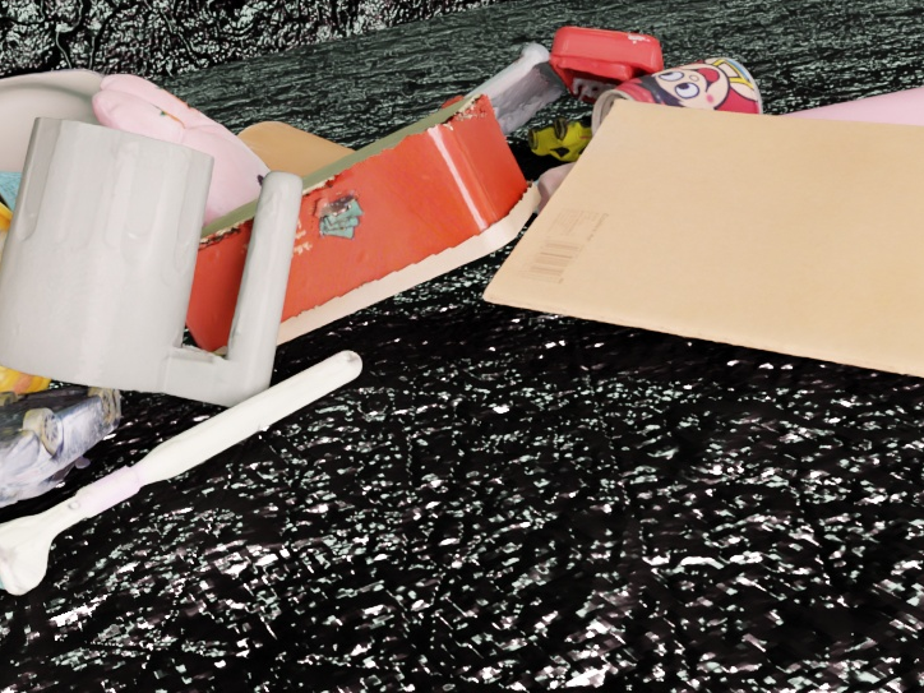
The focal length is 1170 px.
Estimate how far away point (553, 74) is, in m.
0.855
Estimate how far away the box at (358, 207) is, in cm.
55.2
